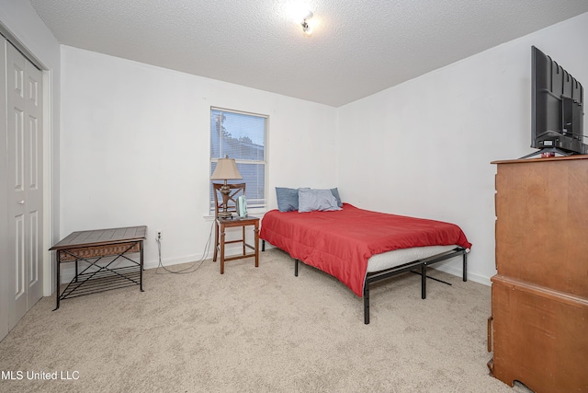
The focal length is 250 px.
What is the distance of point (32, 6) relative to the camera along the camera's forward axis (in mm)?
1993

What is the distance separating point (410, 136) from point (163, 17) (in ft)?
10.2

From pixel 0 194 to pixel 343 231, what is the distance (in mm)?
2584

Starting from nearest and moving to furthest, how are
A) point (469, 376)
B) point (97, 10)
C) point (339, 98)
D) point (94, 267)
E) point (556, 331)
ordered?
1. point (556, 331)
2. point (469, 376)
3. point (97, 10)
4. point (94, 267)
5. point (339, 98)

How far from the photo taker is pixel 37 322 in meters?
1.86

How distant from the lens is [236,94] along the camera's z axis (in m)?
3.58

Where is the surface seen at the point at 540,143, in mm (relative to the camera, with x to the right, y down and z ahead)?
(1397, -302, 1393)

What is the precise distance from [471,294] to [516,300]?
1.31 meters

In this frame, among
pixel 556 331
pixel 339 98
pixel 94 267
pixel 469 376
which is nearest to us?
pixel 556 331

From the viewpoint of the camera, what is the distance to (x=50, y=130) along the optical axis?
7.57 ft

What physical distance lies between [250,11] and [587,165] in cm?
237

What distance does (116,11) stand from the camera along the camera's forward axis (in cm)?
206

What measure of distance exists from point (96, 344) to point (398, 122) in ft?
13.0

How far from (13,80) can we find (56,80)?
0.79 m

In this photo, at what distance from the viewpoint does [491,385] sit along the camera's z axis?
1327 mm

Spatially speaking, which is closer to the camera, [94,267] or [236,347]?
[236,347]

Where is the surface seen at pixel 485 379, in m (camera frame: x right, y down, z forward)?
(1.06, 1.01, 1.36)

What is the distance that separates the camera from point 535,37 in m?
2.31

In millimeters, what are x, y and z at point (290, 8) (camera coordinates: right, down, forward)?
(-26, -1517, 1990)

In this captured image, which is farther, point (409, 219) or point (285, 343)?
point (409, 219)

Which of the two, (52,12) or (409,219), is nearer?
(52,12)

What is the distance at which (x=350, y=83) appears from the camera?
349 centimetres

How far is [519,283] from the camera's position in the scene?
128 cm
